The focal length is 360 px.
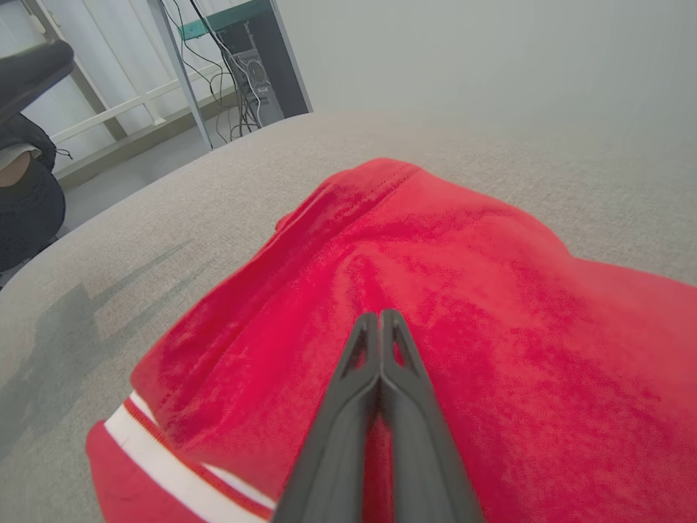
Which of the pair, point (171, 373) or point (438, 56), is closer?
point (171, 373)

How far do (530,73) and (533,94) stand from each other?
31 millimetres

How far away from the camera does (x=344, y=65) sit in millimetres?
837

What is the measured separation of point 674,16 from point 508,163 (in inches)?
14.27

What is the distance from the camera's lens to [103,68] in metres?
1.76

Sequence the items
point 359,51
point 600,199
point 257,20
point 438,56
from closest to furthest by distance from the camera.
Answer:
point 600,199, point 438,56, point 359,51, point 257,20

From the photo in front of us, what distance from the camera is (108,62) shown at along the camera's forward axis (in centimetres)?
177.3

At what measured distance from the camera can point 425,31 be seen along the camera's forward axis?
2.136 feet

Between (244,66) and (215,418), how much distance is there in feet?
5.03

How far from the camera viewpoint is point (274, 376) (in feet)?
0.38

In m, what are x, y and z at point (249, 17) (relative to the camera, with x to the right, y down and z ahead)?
(-0.323, -0.796, 1.257)

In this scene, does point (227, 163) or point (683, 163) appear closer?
point (683, 163)

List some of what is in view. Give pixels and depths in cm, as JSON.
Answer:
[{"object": "desk", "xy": [243, 54], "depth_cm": 136.9}, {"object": "red cloth", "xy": [508, 311], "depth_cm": 11.4}]

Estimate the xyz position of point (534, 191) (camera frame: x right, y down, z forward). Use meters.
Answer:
(0.114, -0.043, 0.217)

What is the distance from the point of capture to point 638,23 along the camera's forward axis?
0.42m

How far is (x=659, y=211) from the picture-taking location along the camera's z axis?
17.2cm

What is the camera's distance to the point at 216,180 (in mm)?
388

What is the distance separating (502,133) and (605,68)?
12.90 inches
